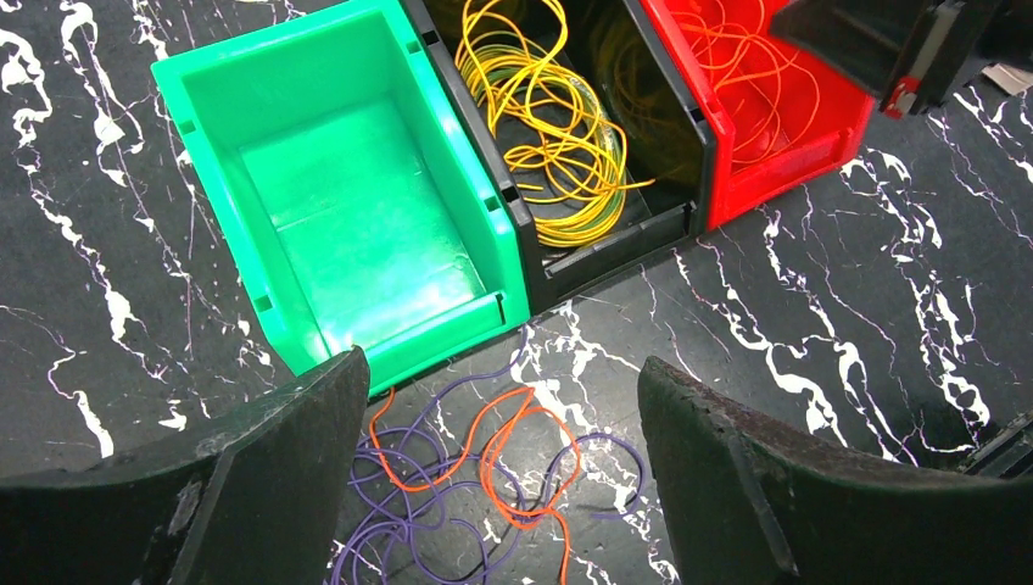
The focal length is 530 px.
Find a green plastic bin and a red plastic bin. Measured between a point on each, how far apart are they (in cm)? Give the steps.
Green plastic bin: pixel (370, 237), depth ~ 31.6 cm
Red plastic bin: pixel (747, 183), depth ~ 30.9 cm
Offset across the image ~ 22.5 cm
Depth offset = 31.6 - 30.9 = 0.7 cm
Distance = sqrt(offset across the image**2 + depth offset**2) = sqrt(22.5**2 + 0.7**2) = 22.5 cm
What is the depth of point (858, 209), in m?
0.371
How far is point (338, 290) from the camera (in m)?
0.308
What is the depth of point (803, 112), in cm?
35.0
